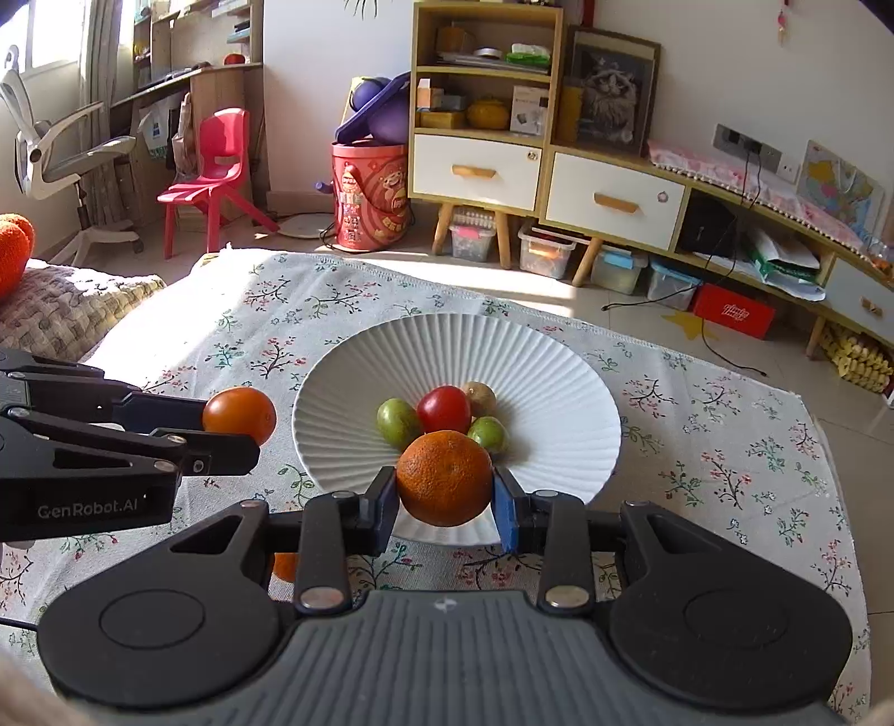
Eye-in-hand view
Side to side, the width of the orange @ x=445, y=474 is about 3.0 cm.
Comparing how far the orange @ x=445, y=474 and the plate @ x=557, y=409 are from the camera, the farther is the plate.
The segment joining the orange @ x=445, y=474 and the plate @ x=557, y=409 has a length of 18.2 cm.
